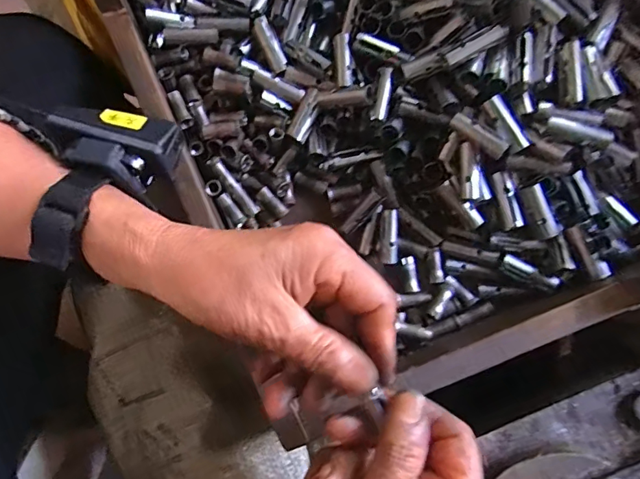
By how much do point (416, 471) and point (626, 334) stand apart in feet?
0.602

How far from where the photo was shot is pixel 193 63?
0.333 m

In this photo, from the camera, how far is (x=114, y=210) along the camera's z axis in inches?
9.19

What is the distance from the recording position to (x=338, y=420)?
9.65 inches

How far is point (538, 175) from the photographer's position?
315mm

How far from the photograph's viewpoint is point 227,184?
12.82 inches

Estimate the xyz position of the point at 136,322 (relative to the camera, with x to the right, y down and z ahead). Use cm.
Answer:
(-13.4, 6.1, 34.1)

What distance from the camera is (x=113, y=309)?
338mm

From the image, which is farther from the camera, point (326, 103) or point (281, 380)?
point (326, 103)

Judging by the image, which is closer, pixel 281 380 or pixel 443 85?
pixel 281 380

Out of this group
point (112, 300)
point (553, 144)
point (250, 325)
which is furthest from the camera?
point (112, 300)

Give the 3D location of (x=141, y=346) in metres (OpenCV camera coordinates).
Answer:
(-0.130, 0.078, 0.342)

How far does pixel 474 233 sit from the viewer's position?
1.122 feet

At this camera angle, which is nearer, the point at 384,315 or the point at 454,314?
the point at 384,315

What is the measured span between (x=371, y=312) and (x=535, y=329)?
119 millimetres

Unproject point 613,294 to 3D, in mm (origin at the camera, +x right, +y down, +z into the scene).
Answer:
(167, 32, 294)

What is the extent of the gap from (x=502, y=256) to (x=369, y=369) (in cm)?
15.2

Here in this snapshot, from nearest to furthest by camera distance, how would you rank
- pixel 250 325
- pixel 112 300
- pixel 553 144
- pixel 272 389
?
pixel 250 325 < pixel 272 389 < pixel 553 144 < pixel 112 300

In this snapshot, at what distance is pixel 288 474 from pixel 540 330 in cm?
18.3

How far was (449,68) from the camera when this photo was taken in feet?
1.014

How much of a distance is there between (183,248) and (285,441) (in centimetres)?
13.7

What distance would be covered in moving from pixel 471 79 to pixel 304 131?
0.357 ft

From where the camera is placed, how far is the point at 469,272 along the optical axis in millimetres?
341
